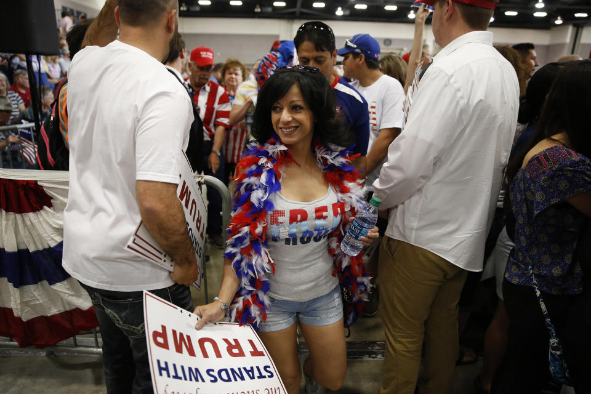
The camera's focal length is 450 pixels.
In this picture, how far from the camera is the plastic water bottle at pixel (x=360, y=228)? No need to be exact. About 1.4m.
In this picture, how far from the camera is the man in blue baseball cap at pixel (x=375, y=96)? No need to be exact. About 2.2m.
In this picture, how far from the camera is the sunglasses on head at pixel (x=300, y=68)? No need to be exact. About 1.5m.
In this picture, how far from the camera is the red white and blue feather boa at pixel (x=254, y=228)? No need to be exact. About 1.4m.
